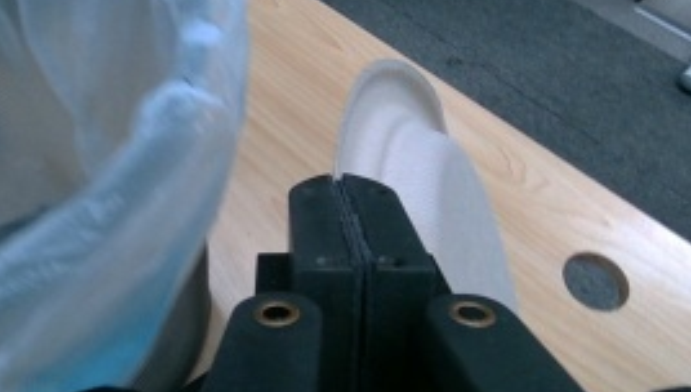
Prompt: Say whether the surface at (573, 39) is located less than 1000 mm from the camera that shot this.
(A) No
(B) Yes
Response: (A)

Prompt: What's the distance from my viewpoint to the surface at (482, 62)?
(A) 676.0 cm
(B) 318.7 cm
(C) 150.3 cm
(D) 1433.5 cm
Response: (C)

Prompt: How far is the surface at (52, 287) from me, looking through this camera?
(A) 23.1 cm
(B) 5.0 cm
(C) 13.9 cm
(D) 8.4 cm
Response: (C)

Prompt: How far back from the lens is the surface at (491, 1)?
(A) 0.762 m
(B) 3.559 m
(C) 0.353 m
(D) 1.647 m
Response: (D)

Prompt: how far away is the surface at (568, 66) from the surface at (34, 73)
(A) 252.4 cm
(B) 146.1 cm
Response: (B)

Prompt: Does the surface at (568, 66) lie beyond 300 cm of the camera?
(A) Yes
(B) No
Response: (B)

